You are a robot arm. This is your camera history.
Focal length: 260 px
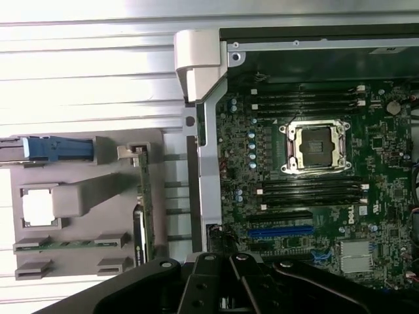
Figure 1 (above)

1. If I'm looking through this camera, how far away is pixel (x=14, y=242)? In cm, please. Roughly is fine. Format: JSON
{"value_cm": 38}
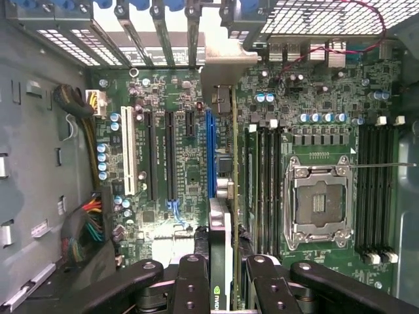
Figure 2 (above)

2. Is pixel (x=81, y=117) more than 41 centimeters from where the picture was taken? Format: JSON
{"value": false}
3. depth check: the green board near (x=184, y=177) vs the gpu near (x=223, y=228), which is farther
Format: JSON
{"value": "green board"}
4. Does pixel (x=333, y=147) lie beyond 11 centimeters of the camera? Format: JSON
{"value": true}
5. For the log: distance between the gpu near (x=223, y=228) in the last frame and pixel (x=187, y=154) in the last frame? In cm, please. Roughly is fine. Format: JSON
{"value_cm": 14}
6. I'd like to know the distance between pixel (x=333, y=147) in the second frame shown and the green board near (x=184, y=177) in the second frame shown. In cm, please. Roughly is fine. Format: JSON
{"value_cm": 16}
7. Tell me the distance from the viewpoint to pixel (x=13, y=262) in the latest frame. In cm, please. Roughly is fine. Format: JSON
{"value_cm": 15}
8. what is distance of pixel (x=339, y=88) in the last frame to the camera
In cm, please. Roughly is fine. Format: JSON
{"value_cm": 27}
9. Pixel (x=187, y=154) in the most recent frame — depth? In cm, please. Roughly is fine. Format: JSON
{"value_cm": 27}
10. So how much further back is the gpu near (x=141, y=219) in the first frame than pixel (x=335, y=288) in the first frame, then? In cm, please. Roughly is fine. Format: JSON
{"value_cm": 21}
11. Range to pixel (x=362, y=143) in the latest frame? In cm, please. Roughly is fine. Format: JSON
{"value_cm": 27}
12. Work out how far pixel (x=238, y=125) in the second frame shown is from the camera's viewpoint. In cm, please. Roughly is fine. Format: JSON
{"value_cm": 27}
